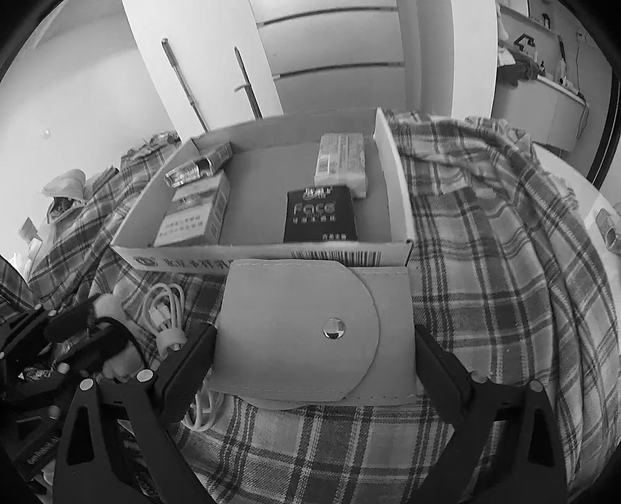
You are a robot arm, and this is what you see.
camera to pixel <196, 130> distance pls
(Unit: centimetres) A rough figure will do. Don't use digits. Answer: One hundred forty centimetres
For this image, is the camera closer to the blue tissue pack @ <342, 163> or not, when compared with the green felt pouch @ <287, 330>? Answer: No
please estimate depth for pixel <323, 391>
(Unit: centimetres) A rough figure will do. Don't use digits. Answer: Nine centimetres
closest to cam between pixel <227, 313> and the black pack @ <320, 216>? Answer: Pixel <227, 313>
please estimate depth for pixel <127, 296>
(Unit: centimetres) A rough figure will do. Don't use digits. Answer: Eighteen centimetres
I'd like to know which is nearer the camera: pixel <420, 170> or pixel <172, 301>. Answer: Pixel <172, 301>
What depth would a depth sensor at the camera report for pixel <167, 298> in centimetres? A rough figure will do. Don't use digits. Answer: Sixteen centimetres
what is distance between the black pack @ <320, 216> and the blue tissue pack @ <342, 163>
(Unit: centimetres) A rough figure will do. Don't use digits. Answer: Six centimetres
